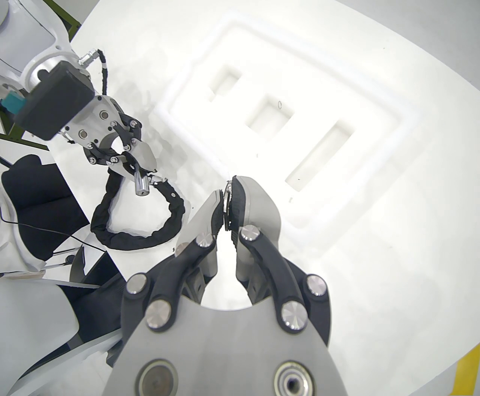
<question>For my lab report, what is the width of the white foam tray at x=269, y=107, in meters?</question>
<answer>0.191 meters</answer>
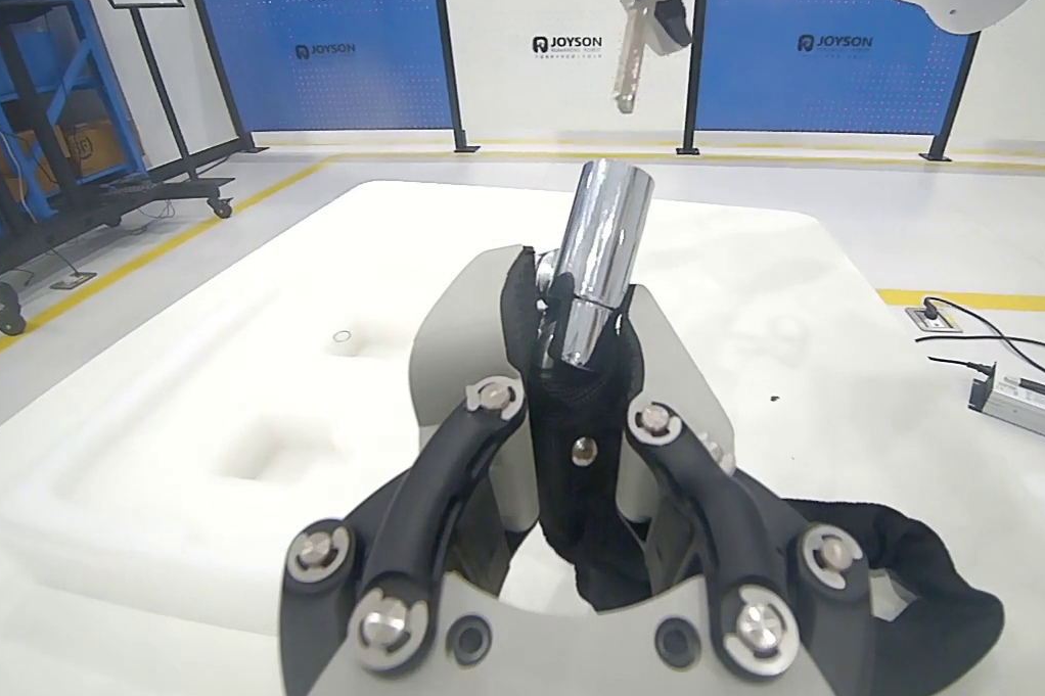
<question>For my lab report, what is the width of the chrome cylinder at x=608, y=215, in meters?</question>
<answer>0.018 meters</answer>
